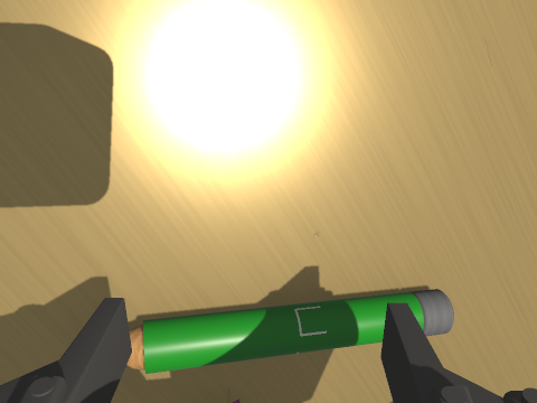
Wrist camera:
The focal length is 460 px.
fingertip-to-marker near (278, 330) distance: 0.026 metres
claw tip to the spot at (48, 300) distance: 0.066 metres
